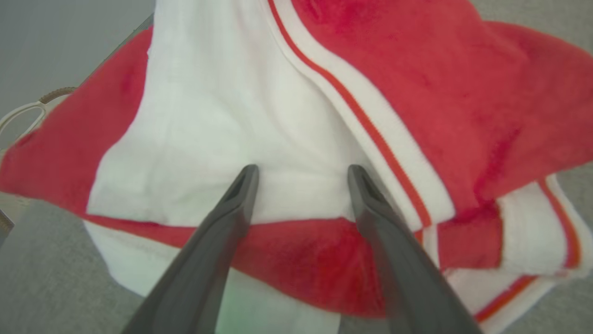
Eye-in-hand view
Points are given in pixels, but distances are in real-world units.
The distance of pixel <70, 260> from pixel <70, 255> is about 0.2 centimeters.
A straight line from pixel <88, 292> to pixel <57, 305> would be 1.4 centimeters long.
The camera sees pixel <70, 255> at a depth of 8.8 centimeters.
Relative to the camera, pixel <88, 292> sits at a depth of 8.3 centimeters.
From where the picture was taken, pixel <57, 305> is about 8.1 centimeters away.
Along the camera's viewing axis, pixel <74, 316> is 8.0 centimeters out.
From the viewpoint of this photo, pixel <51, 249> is 8.8 centimeters away.
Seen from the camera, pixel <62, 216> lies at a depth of 9.5 centimeters.
